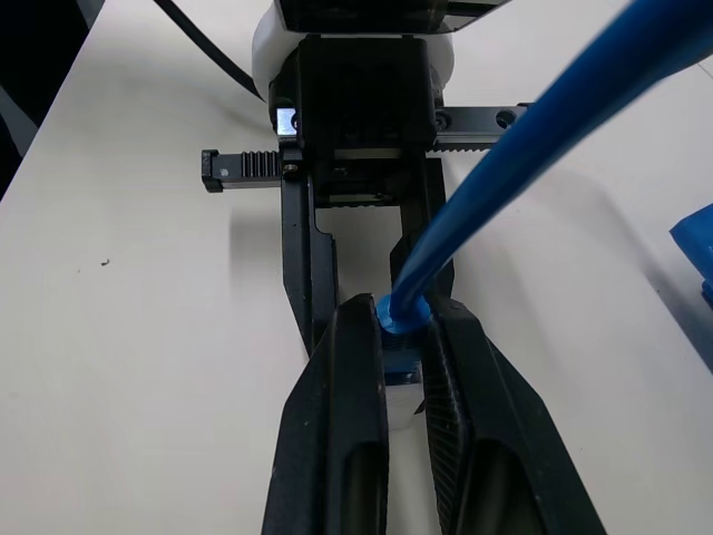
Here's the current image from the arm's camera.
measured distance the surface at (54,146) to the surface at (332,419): 0.209m
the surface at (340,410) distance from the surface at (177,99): 0.206m
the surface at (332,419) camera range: 0.062m
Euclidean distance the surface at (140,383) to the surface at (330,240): 0.084m
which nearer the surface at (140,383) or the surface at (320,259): the surface at (320,259)
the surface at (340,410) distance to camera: 0.063m
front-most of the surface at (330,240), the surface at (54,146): the surface at (330,240)
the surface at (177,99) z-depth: 0.219m
